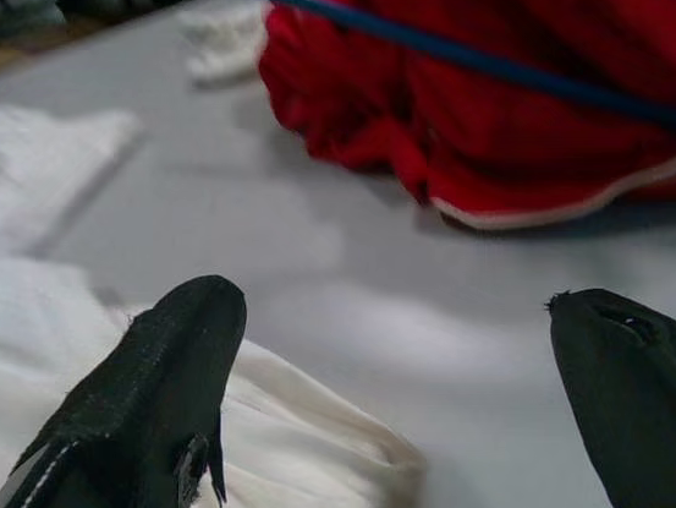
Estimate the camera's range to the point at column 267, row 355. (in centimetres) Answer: 19.1 centimeters
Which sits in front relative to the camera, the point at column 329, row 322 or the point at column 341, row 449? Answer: The point at column 341, row 449
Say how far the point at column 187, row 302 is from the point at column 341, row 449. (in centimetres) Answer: 9.5 centimeters
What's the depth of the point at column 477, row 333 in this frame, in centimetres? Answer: 18.9 centimeters
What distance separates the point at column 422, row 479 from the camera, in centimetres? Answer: 14.9 centimeters
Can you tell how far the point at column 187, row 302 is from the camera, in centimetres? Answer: 8.5 centimeters
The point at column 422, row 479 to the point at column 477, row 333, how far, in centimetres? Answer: 6.1 centimeters
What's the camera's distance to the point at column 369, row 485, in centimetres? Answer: 14.9 centimeters
